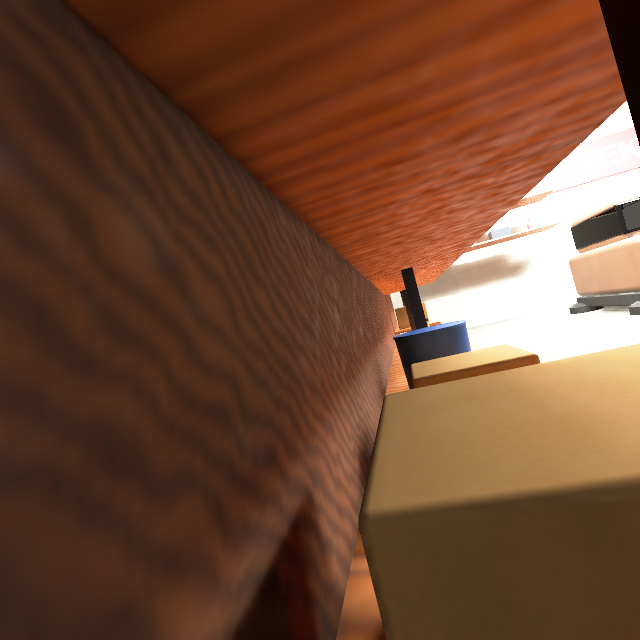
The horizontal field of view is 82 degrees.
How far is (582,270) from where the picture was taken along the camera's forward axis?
5536 millimetres

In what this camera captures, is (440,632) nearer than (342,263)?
Yes

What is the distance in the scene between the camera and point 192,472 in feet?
0.68

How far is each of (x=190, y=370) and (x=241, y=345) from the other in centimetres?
8.0

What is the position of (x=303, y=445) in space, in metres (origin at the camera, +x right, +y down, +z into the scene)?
(-0.018, 0.134, 0.392)

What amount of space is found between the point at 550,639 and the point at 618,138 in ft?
32.31

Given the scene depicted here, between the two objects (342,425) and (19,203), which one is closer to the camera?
(19,203)

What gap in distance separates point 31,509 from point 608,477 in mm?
218

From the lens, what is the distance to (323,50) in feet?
0.92

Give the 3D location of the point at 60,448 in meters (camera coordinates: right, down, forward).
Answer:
(-0.098, 0.049, 0.138)

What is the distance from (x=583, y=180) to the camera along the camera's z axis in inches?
289.72

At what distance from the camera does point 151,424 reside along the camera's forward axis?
186 millimetres

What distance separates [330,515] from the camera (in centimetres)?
42.0

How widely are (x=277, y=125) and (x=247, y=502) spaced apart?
1.110 feet

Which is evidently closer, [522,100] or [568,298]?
[522,100]

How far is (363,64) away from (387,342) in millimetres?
2056

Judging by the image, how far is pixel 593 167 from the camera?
731.5 centimetres

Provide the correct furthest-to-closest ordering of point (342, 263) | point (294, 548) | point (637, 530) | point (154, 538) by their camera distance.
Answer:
point (342, 263) > point (294, 548) > point (154, 538) > point (637, 530)

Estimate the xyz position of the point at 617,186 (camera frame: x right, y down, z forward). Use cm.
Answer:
(593.7, -266.4, 731.0)

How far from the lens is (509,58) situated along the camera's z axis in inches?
13.73

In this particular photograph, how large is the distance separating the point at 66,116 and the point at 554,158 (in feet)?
2.58

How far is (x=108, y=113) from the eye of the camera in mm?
215

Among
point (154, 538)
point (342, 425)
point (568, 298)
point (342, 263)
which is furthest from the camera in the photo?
point (568, 298)
